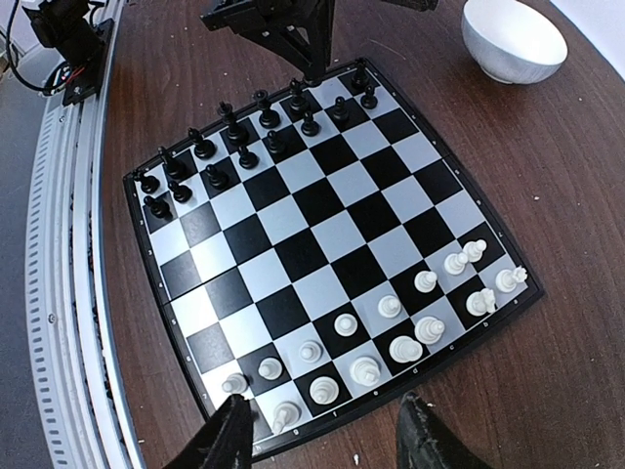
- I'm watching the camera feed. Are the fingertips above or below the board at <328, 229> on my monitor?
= below
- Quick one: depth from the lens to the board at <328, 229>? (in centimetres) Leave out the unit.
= 25.3
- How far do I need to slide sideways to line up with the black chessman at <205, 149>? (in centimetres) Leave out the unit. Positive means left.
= 10.3
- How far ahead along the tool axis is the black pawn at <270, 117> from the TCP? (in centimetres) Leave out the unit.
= 23.7
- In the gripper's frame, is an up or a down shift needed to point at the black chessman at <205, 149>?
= up
